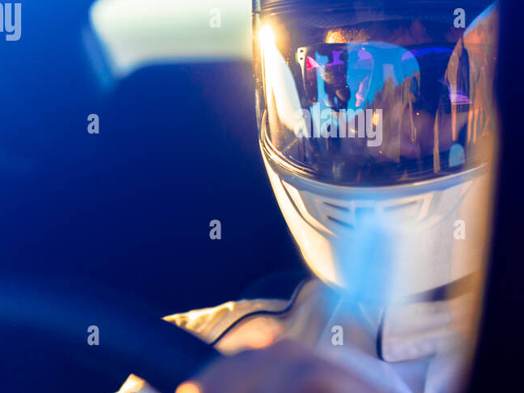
Operator: the camera and the tinted visor at pixel <376, 83> less than 100 centimetres apart? Return a boolean.
Robot: True
Operator: Is the helmet chin bar at pixel <387, 231> less than 27 centimetres away from where the picture was taken? Return a boolean.
Robot: False
Operator: Find the real distance, not the image one, between the helmet chin bar at pixel <387, 231> and pixel <93, 272>. In cm, please.
Robot: 21.5 centimetres
